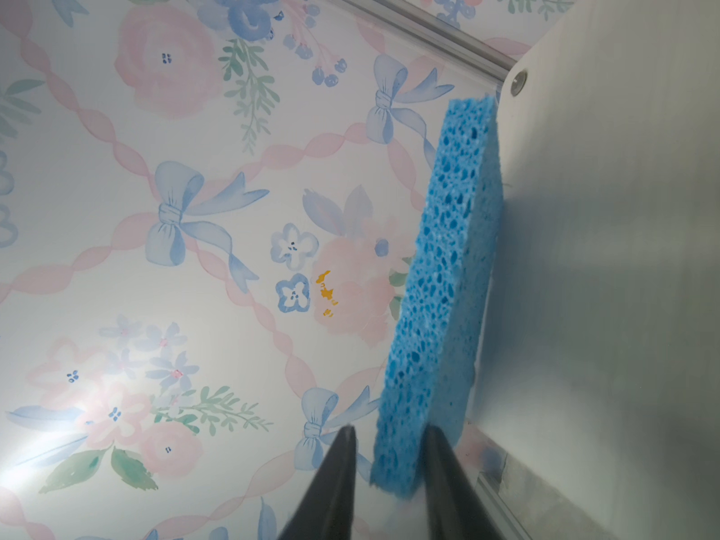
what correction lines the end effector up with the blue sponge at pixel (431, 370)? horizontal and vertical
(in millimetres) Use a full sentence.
In its own frame, the gripper should go toward the blue sponge at pixel (431, 370) by 10 millimetres right and 24 millimetres up.
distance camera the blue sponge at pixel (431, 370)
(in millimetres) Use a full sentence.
The blue sponge at pixel (431, 370) sits 89 millimetres from the camera.
